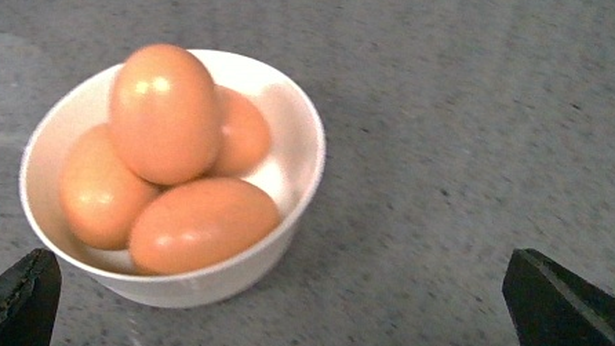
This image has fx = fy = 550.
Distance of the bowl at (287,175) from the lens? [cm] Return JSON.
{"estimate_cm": 23.5}
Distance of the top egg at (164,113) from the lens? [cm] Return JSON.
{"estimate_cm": 18.6}
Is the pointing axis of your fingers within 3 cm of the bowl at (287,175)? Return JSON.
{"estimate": false}
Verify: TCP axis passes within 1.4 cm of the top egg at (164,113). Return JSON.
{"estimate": false}
